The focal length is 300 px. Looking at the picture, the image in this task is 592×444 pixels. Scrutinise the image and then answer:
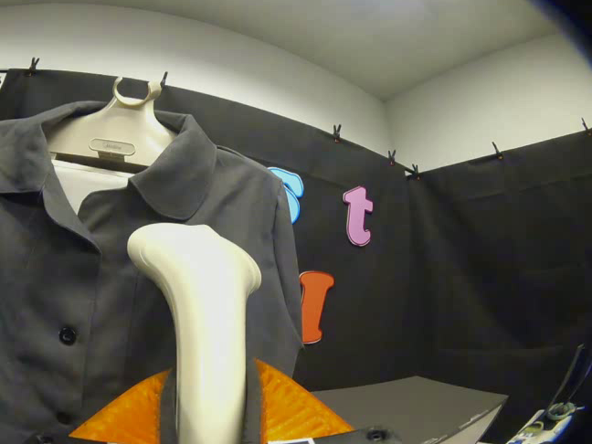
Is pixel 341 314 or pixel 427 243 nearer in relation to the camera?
pixel 341 314

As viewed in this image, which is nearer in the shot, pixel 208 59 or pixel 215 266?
pixel 215 266

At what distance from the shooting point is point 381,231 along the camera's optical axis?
56.06 inches

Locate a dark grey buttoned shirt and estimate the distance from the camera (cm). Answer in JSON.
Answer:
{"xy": [22, 305], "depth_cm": 15.7}

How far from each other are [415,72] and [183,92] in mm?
2100

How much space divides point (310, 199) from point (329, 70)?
6.334ft

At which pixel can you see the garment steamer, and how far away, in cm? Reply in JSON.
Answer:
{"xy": [205, 314], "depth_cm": 11.9}

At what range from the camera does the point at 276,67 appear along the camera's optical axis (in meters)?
2.089

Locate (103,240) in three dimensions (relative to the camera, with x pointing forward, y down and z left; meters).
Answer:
(0.215, 0.016, 0.161)

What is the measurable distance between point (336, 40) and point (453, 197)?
169.0cm

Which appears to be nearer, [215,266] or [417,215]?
[215,266]

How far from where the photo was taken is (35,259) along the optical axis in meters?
0.176

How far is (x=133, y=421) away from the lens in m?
0.068

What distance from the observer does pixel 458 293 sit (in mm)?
1249

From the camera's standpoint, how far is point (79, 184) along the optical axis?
22.5 centimetres

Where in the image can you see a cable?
(562, 409)

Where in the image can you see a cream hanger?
(113,136)

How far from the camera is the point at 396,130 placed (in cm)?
250.0

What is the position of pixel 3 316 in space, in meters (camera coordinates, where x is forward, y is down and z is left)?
(0.144, 0.088, 0.233)

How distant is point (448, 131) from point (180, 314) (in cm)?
241.3

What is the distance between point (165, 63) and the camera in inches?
62.24
